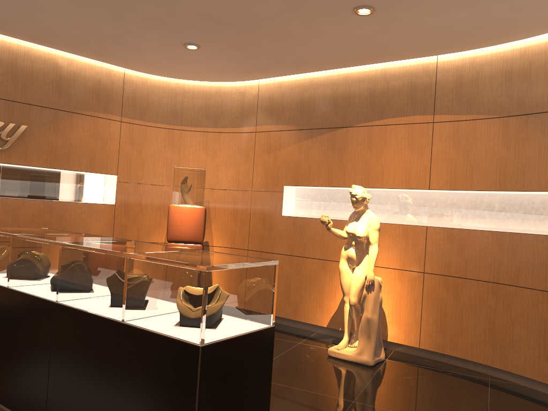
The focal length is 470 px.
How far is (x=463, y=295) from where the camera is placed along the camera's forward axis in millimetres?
4955

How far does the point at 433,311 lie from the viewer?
5.16 meters

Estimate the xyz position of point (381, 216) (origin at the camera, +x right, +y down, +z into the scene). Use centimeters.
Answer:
(126, 13, 556)

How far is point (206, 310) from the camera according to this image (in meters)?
2.24

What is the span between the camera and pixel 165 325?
237 centimetres

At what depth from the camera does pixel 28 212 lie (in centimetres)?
578

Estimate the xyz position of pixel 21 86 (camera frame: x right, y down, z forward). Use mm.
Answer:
(-3017, -1424, 5674)

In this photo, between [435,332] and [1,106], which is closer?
[435,332]

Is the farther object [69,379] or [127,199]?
[127,199]

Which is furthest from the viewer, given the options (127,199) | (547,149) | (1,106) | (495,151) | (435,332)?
(127,199)

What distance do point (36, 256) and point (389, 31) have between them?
366cm

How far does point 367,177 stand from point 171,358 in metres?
3.88

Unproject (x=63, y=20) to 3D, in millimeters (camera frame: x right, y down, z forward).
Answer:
(-2147, -1895, 4851)

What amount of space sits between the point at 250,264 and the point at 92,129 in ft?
15.1

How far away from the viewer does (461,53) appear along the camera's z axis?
511 centimetres

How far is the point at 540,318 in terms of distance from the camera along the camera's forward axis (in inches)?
173

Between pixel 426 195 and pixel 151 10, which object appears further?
pixel 426 195

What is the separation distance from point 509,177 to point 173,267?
3.71m

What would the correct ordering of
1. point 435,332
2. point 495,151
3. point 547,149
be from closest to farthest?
1. point 547,149
2. point 495,151
3. point 435,332

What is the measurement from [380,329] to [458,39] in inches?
120

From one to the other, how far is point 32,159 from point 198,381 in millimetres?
4623

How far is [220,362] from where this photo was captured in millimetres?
2332

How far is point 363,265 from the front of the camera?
16.5ft
